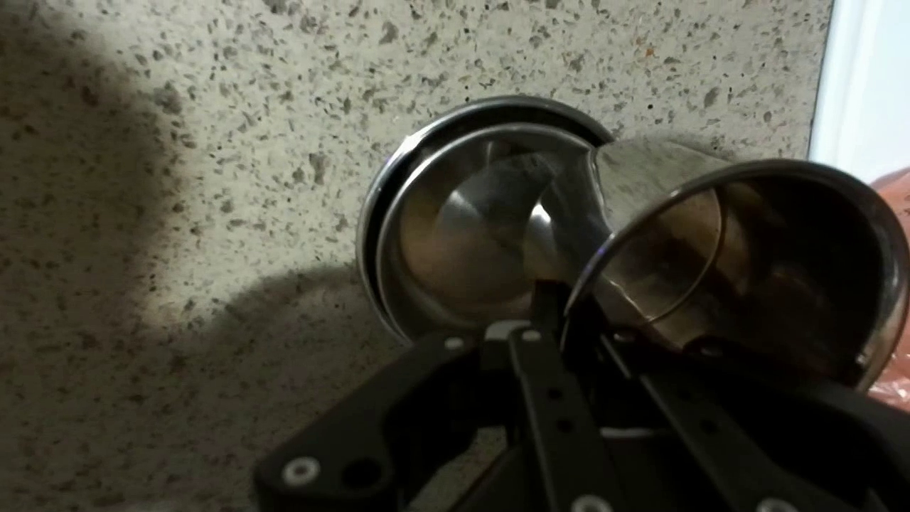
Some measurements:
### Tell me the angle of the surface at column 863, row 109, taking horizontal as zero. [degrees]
approximately 6°

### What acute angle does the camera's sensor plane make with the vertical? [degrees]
approximately 64°

